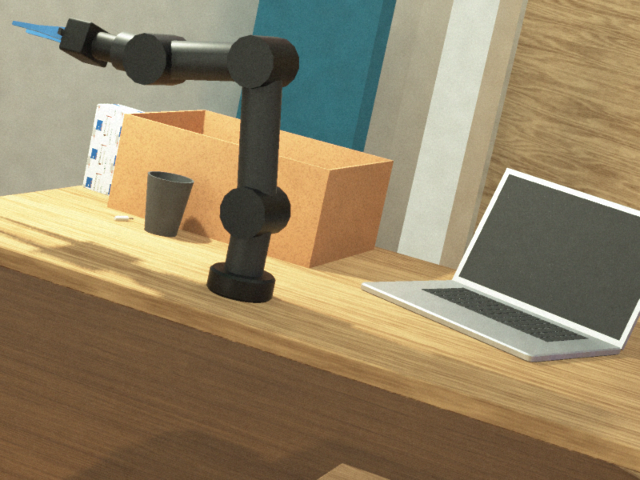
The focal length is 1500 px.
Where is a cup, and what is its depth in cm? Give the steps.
Pixel: (166, 202)
Opposite edges: (146, 199), (184, 209)
Span in the image = sqrt((184 - 146)**2 + (209 - 199)**2) = 39 px
Actual span ~ 6.5 cm
Distance = focal length * actual span / span in the image = 1500 * 6.5 / 39 = 250.0 cm
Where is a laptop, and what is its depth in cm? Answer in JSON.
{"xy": [538, 275], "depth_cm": 250.0}
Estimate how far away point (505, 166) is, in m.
6.478
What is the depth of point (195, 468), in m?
3.457
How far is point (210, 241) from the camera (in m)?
2.554
